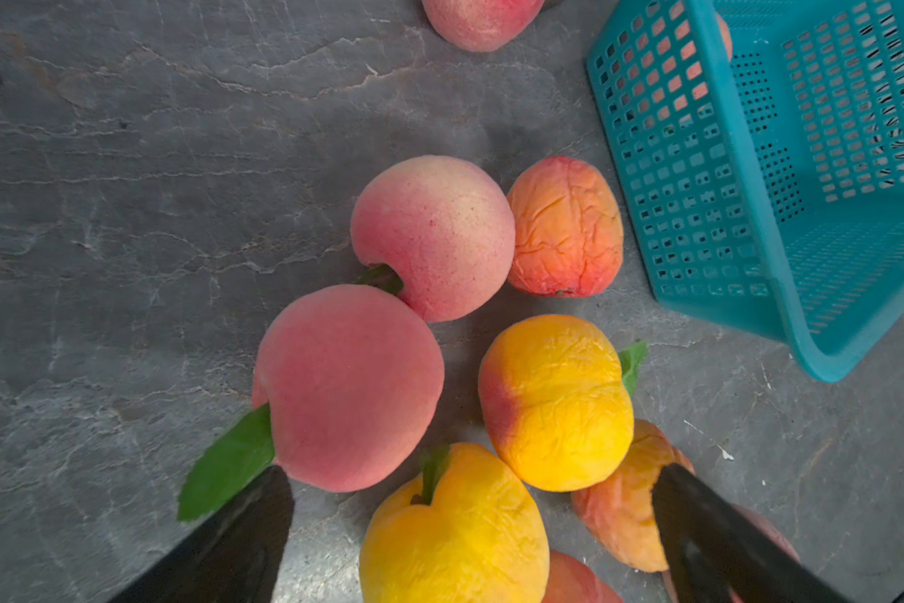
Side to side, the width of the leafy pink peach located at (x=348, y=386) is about 65 mm.
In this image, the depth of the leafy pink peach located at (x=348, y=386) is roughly 124 mm.
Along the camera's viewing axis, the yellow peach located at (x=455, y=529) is 142 mm out.
